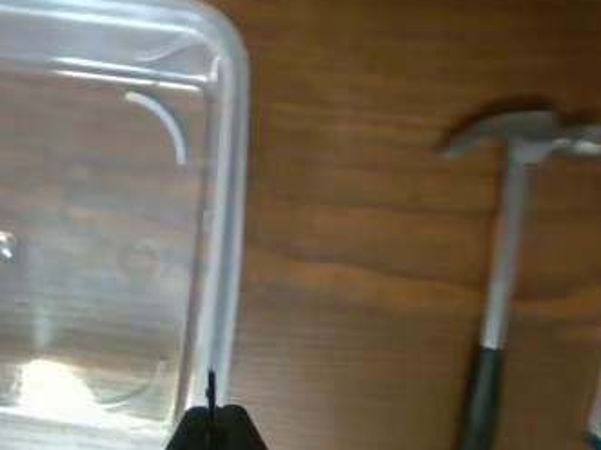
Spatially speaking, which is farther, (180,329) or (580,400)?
(580,400)

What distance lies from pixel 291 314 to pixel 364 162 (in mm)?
75

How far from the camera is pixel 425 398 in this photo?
0.28m

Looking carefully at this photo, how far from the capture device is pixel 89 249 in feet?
0.83

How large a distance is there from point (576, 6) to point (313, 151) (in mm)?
124

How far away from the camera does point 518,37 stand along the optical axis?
26.5 cm

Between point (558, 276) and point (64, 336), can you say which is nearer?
point (64, 336)

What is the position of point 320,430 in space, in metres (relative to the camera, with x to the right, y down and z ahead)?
(0.009, 0.096, 0.277)

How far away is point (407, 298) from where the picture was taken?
27.4 cm

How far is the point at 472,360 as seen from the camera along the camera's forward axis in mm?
281

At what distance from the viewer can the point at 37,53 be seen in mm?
240

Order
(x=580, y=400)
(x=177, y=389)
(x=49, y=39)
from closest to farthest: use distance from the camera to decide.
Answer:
(x=49, y=39)
(x=177, y=389)
(x=580, y=400)

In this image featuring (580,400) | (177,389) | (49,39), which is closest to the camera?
(49,39)

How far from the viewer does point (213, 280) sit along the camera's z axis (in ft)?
0.86

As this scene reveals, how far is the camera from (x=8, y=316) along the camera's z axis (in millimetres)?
252

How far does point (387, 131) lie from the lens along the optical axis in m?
0.26

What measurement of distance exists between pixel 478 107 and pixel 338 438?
161mm

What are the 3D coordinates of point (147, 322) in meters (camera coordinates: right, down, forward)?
(-0.070, 0.044, 0.261)

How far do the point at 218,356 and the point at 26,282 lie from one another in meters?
0.09

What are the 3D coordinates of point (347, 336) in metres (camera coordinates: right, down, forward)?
(0.020, 0.051, 0.273)

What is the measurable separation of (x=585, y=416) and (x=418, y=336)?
8.8 cm

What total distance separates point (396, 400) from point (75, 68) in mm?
207

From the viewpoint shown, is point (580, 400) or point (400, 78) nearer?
point (400, 78)
